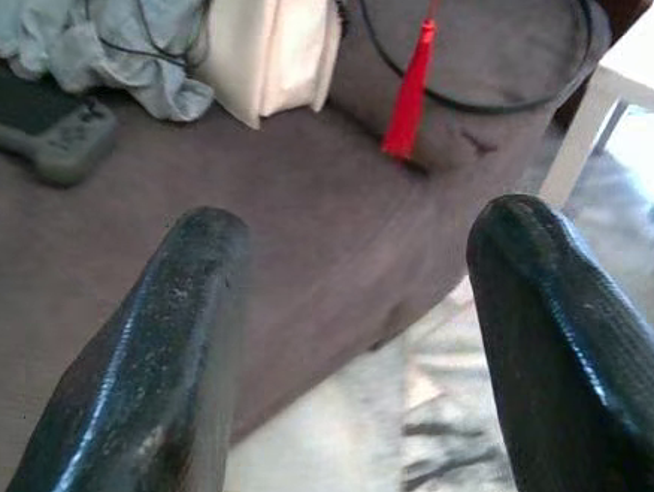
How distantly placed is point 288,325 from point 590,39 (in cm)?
40.4

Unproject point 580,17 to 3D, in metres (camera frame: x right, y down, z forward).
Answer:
(0.253, -0.228, 0.591)

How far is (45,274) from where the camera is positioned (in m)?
0.47

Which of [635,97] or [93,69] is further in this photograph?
[635,97]

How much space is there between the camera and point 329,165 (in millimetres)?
607

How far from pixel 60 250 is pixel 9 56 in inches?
10.04

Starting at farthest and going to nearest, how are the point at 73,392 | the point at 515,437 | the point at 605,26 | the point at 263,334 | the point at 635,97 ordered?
the point at 635,97 > the point at 605,26 > the point at 263,334 > the point at 515,437 > the point at 73,392

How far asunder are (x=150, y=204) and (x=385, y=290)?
0.846ft

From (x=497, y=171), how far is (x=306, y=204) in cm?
22.9

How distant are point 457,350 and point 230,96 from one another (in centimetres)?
57.7

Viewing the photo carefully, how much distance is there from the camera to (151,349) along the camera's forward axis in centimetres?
6.3

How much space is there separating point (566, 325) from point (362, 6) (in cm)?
58.7

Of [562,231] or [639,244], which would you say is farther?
[639,244]

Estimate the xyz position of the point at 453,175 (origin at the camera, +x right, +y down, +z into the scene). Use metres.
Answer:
(0.132, -0.074, 0.632)

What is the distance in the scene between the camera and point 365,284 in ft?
1.98

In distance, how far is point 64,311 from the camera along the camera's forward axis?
464 mm

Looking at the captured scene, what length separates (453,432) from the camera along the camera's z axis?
2.940ft

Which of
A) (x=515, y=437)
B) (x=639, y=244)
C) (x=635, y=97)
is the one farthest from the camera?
(x=639, y=244)

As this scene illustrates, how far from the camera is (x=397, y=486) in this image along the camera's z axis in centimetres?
83.6

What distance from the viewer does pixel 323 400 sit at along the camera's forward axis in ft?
2.96

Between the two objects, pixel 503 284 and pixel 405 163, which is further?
pixel 405 163

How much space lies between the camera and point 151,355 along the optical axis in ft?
0.20

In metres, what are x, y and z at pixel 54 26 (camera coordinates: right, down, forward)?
(-0.282, -0.228, 0.608)
